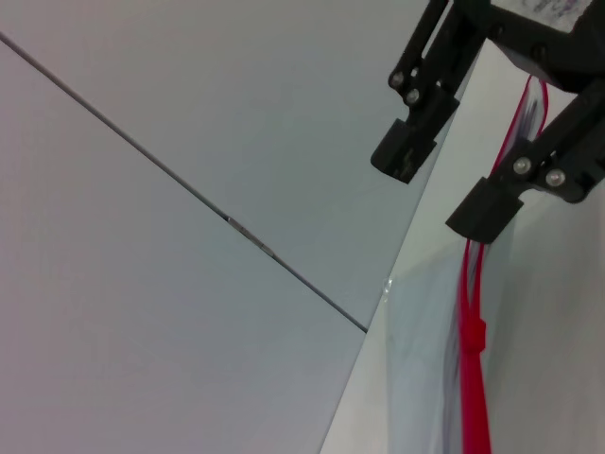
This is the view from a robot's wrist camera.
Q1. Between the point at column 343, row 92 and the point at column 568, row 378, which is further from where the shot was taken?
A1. the point at column 343, row 92

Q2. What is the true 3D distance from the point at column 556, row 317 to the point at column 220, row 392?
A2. about 8.5 inches

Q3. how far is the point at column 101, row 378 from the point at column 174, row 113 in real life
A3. about 6.3 inches

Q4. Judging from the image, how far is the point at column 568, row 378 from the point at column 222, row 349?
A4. about 8.2 inches

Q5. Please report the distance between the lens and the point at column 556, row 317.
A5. about 14.1 inches

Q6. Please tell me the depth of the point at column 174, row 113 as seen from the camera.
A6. about 13.9 inches

